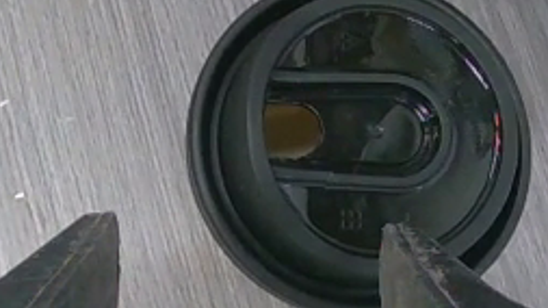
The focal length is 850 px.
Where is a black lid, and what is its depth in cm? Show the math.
Location: (356, 109)
Edge pixels: (203, 208), (510, 73)
Size in the image = √((510 - 203)² + (208 - 73)²) = 335 px
True size ≈ 8.3 cm
Depth = focal length · true size / size in the image = 850 · 8.3 / 335 = 21.1 cm
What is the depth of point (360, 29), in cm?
20.8
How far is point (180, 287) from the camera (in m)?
0.308
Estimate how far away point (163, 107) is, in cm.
32.0
